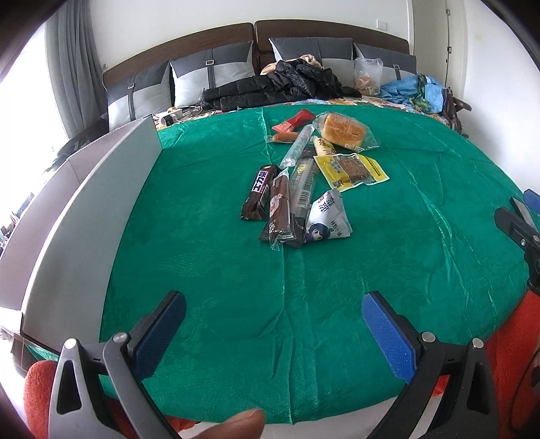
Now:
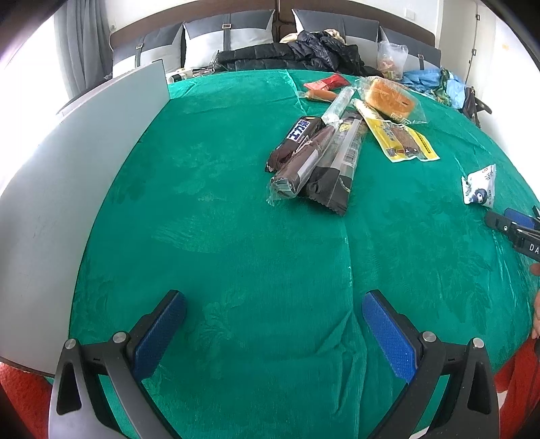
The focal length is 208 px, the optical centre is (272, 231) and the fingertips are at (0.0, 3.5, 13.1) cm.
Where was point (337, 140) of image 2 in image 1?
[293, 185]
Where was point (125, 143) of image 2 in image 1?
[130, 195]
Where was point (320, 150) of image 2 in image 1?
[278, 197]
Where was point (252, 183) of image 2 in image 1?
[224, 228]
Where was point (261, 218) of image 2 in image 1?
[229, 253]
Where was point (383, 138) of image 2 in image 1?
[330, 172]
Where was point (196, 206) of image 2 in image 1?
[186, 247]
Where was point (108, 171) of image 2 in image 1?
[120, 220]
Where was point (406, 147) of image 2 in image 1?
[352, 176]
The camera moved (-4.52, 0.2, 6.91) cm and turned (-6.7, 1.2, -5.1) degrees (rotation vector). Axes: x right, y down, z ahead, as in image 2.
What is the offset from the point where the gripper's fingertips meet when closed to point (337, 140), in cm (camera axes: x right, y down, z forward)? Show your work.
Match in image 1: (293, 185)
Lens distortion: too large to triangulate
Depth ~ 18.8 cm
Right of the camera ~ 6.5 cm
Down from the camera ~ -9.1 cm
Offset = (right, down, depth) - fingertips = (6.5, -9.1, 18.8) - (0.0, 3.5, 13.1) = (6.5, -12.6, 5.7) cm
Would closing now pinch that exact spot? no
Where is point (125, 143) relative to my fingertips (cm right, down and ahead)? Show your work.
Match in image 1: (130, 195)
Lens distortion: too large to triangulate
Depth ~ 20.0 cm
Right of the camera ~ -18.9 cm
Down from the camera ~ -11.4 cm
Offset = (right, down, depth) - fingertips = (-18.9, -11.4, 20.0) - (0.0, 3.5, 13.1) = (-18.9, -14.9, 6.9) cm
Would closing now pinch that exact spot? no
